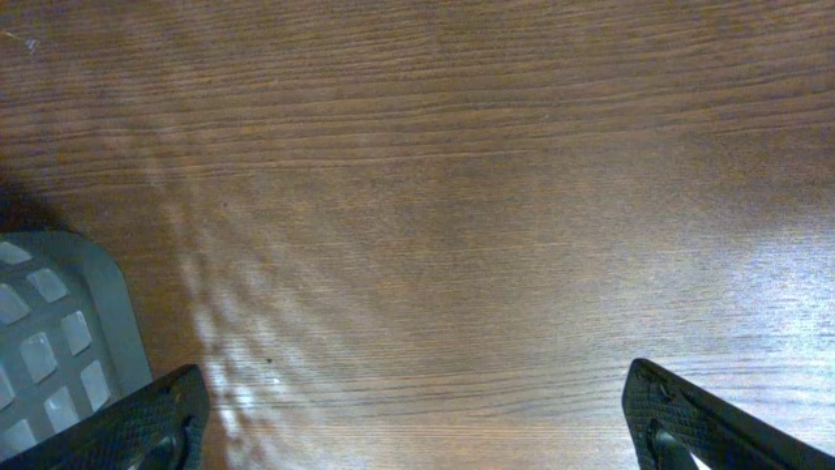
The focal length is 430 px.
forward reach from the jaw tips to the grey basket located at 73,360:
9.8 centimeters
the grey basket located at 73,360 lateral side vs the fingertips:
Left
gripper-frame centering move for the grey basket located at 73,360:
18.2 centimeters left, then 8.5 centimeters down
